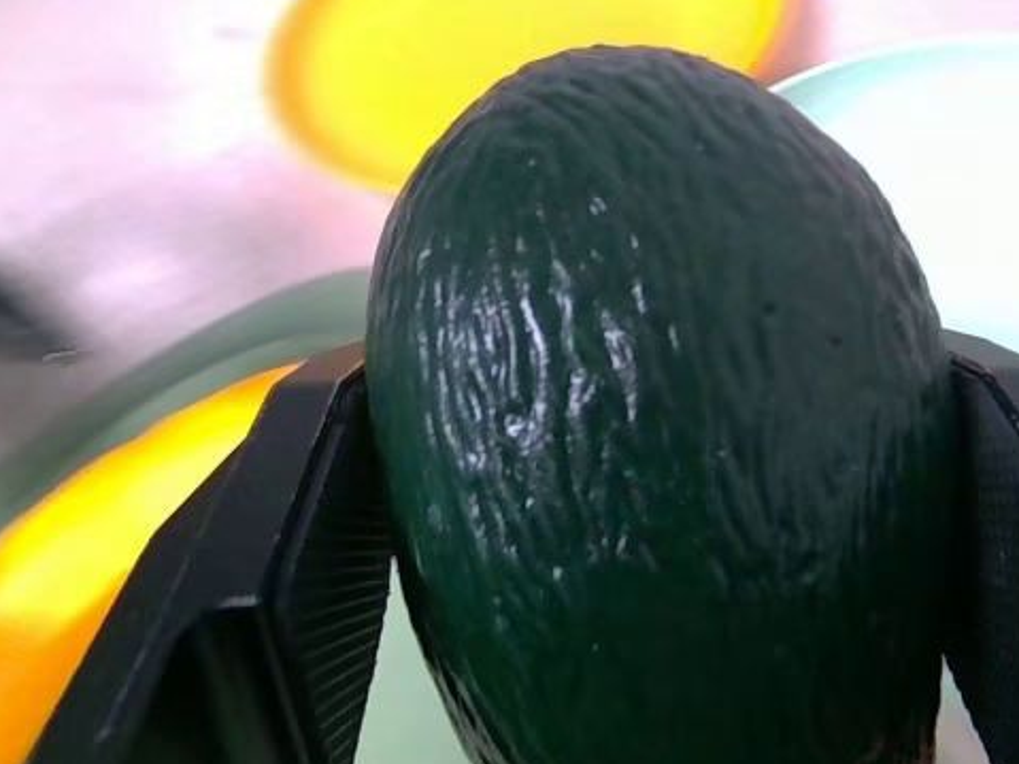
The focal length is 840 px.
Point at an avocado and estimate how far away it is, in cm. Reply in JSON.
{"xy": [658, 362], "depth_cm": 6.2}
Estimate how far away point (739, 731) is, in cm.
6.0
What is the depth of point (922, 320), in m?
0.075
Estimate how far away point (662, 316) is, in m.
0.064
